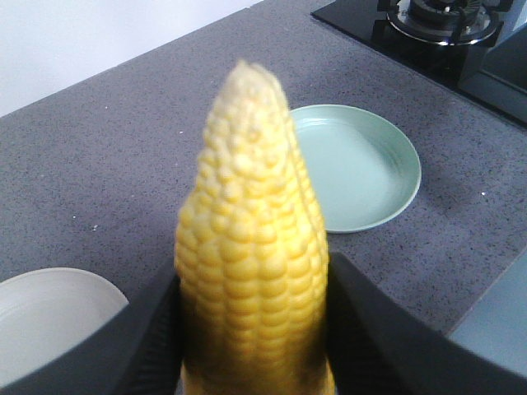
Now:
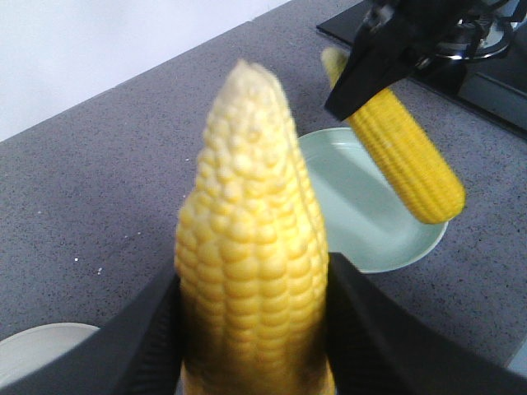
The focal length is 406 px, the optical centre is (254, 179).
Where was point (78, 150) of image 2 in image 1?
[80, 121]
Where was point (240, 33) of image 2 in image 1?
[238, 18]
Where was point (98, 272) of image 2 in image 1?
[93, 229]
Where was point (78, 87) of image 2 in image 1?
[82, 65]
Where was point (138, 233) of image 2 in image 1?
[132, 195]
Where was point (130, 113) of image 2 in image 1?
[130, 89]
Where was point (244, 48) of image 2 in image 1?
[240, 32]
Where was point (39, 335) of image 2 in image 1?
[37, 278]
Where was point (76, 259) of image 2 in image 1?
[74, 217]
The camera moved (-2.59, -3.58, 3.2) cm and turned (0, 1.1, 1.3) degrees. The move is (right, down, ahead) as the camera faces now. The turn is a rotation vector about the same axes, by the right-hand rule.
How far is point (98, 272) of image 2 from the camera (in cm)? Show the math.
In image 1: (93, 229)
Lens distortion: small
With the camera's turn undone = (93, 229) rotated by (0, -1.1, -1.3) degrees = (85, 233)
Parallax in y = 233 - 272 = -39 px
Pixels from centre = 233 - 179 = 54 px
Depth = (focal length · move down - pixels from centre · move ahead) / parallax = (406 · (-3.58) - 54 · 3.2) / (-39) = (-1453.48 - 172.8) / (-39) = -1626.28 / (-39) = 41.7 cm
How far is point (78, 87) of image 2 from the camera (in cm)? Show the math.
In image 1: (82, 65)
Lens distortion: small
With the camera's turn undone = (82, 65) rotated by (0, -1.1, -1.3) degrees = (70, 68)
Parallax in y = 68 - 87 = -19 px
Pixels from centre = 68 - 179 = -111 px
Depth = (focal length · move down - pixels from centre · move ahead) / parallax = (406 · (-3.58) - (-111) · 3.2) / (-19) = (-1453.48 - (-355.2)) / (-19) = -1098.28 / (-19) = 57.8 cm
